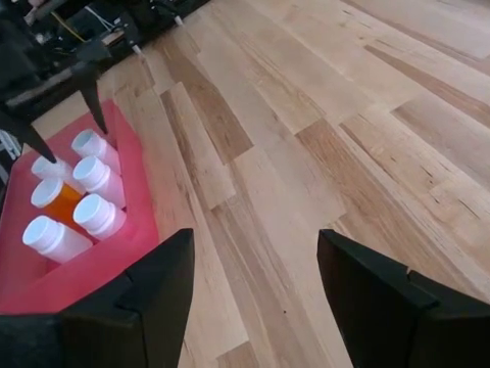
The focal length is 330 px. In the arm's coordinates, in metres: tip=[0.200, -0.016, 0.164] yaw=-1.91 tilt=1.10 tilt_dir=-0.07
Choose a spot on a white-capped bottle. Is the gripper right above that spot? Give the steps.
White-capped bottle: pixel (47, 170)
Spot straight below the gripper: (358, 353)
Gap right in the picture: about -0.321 m
Gap up in the picture: about 0.226 m
Picture right, in the arm's axes = (cos(yaw), sin(yaw)) = (cos(-1.91), sin(-1.91)) = (-0.333, -0.943)
Picture up, in the arm's axes = (-sin(yaw), cos(yaw)) = (0.943, -0.333)
Move = gap right * picture right + gap up * picture up = -0.321 * (-0.333, -0.943) + 0.226 * (0.943, -0.333) = (0.320, 0.227) m
Target = tip + move = (0.200, -0.016) + (0.320, 0.227) = (0.520, 0.211) m
Distance to move = sqrt(0.320^2 + 0.227^2) = 0.392 m
Lined up (within 0.02 m)? 0.392 >= 0.02, so no
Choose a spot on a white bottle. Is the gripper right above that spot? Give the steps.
White bottle: pixel (58, 243)
Spot straight below the gripper: (358, 353)
Gap right in the picture: about -0.285 m
Gap up in the picture: about 0.125 m
Picture right, in the arm's axes = (cos(yaw), sin(yaw)) = (cos(-1.91), sin(-1.91)) = (-0.333, -0.943)
Picture up, in the arm's axes = (-sin(yaw), cos(yaw)) = (0.943, -0.333)
Move = gap right * picture right + gap up * picture up = -0.285 * (-0.333, -0.943) + 0.125 * (0.943, -0.333) = (0.213, 0.227) m
Target = tip + move = (0.200, -0.016) + (0.213, 0.227) = (0.413, 0.211) m
Distance to move = sqrt(0.213^2 + 0.227^2) = 0.311 m
Lined up (within 0.02 m)? 0.311 >= 0.02, so no
